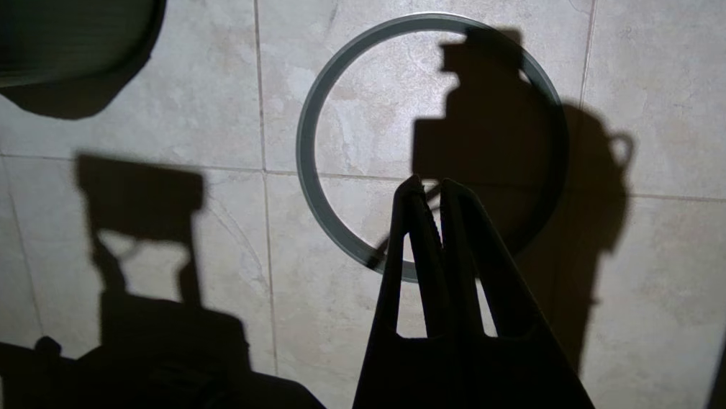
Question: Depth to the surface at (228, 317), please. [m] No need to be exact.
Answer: Looks like 0.55m.

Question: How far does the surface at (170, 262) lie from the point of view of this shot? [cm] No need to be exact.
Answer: 55cm or so.

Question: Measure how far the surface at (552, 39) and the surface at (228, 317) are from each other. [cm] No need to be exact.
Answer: The distance is about 45cm.

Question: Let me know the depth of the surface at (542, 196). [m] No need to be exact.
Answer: Around 0.44m.

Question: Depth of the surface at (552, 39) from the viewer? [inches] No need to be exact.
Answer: Roughly 16in.

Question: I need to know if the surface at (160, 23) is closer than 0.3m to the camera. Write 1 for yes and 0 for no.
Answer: 0

